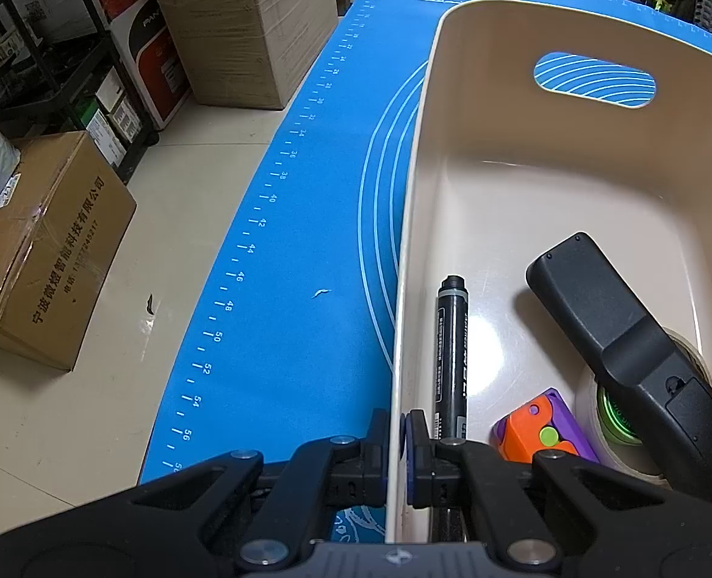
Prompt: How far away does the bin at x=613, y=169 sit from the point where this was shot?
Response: Around 0.273 meters

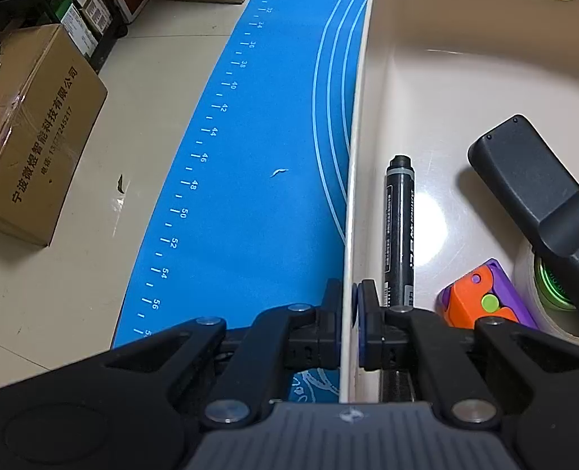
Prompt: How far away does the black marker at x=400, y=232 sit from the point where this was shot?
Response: Around 0.221 meters

